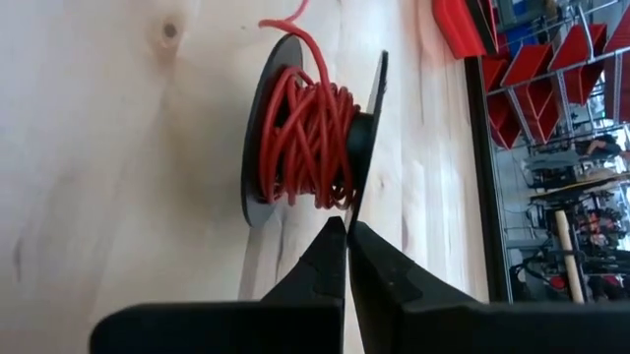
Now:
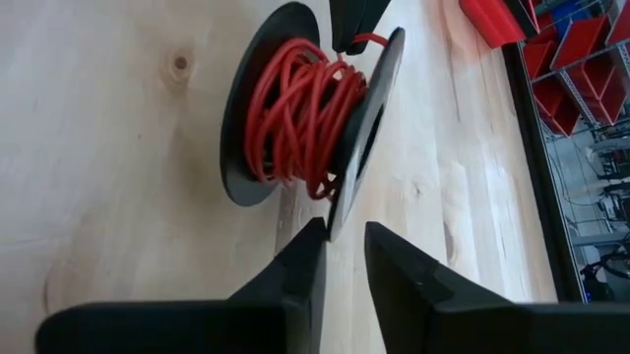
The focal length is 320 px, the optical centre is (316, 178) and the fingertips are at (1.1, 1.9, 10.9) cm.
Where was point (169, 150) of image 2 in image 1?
[155, 123]
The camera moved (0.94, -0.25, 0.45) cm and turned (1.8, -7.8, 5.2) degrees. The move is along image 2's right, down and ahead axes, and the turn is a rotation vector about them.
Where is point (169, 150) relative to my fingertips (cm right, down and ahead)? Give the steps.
Match in image 1: (155, 123)
Lens distortion: small
Without the rotation = (155, 123) rotated by (-1.8, 7.8, -5.2) degrees = (203, 148)
Disparity in x = 203 - 169 = 34 px
Pixels from centre = 203 - 316 = -113 px
Depth = (focal length * move right - pixels from centre * move ahead) / disparity = (320 * 0.94 - (-113) * 0.45) / 34 = (300.8 - (-50.85)) / 34 = 351.65 / 34 = 10.3 cm
Right of the camera = (x - centre x) * depth / focal length = (169 - 316) * 10.3 / 320 = -4.7 cm
Down from the camera = (y - centre y) * depth / focal length = (150 - 178) * 10.3 / 320 = -0.9 cm
Offset = (right, down, depth) - fingertips = (-4.7, -0.9, 10.3) - (1.1, 1.9, 10.9) = (-5.8, -2.8, -0.6) cm
Is that point where the fingertips would close? no
